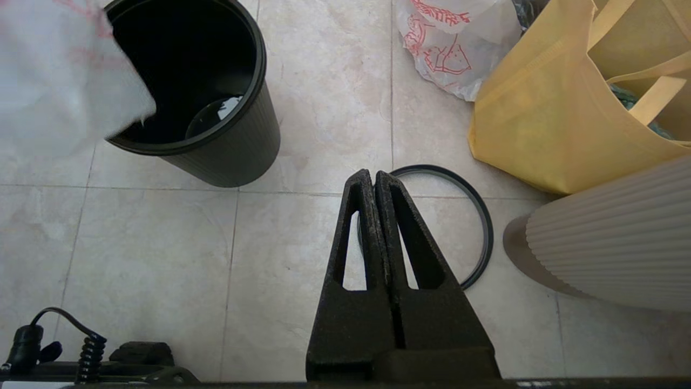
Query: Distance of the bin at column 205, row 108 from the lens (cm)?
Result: 70.3
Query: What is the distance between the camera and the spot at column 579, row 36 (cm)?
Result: 41.0
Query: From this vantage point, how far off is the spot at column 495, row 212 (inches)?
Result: 26.3
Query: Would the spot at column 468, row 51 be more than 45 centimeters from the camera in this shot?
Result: Yes.
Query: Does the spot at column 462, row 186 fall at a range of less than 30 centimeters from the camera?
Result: No.
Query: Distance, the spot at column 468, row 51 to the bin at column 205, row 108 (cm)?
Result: 52.6
